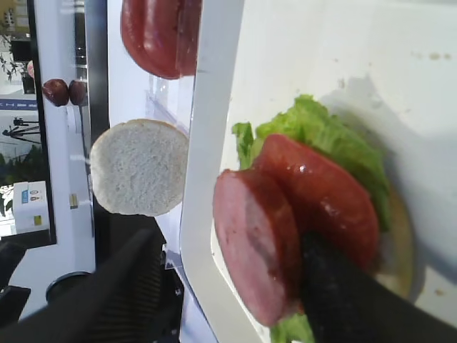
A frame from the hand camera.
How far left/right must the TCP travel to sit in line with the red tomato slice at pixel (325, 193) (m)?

right: 0.033

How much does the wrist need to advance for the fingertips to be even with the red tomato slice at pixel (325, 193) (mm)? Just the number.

10

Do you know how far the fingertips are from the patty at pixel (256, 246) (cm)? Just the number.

1.0

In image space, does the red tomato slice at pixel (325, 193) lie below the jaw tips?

no

